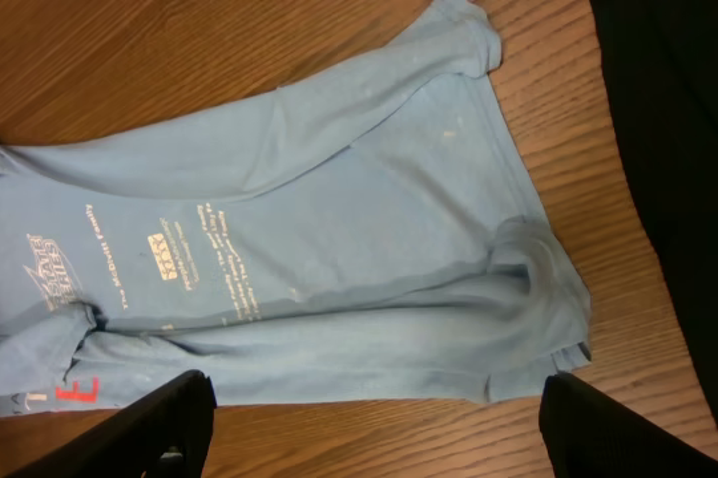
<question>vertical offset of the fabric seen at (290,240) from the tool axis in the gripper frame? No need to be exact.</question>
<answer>down: 7 centimetres</answer>
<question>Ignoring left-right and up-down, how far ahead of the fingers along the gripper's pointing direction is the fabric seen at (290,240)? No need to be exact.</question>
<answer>24 centimetres</answer>
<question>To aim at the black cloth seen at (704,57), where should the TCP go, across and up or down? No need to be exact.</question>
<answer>right: 18 centimetres and up: 6 centimetres</answer>
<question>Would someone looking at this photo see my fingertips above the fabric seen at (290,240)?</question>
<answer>no</answer>
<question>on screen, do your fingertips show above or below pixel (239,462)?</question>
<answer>above</answer>
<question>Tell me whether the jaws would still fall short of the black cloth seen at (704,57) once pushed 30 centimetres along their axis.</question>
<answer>no</answer>
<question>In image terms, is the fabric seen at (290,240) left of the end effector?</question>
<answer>yes</answer>
